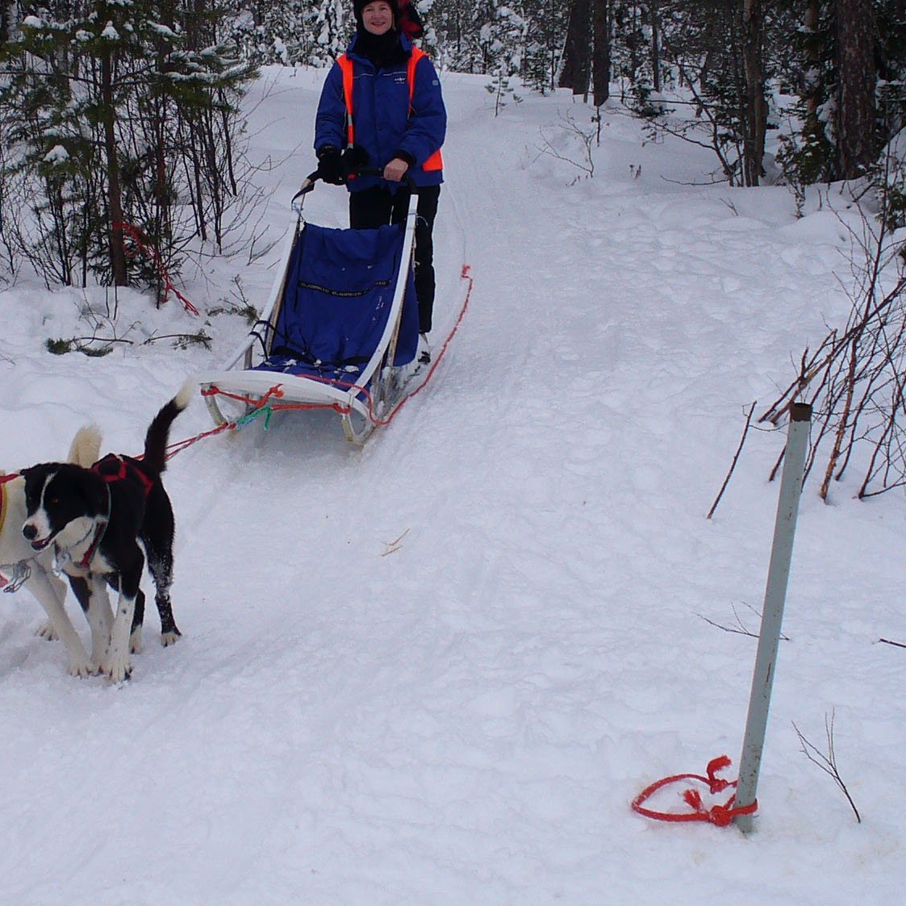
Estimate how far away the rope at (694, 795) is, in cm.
481.5
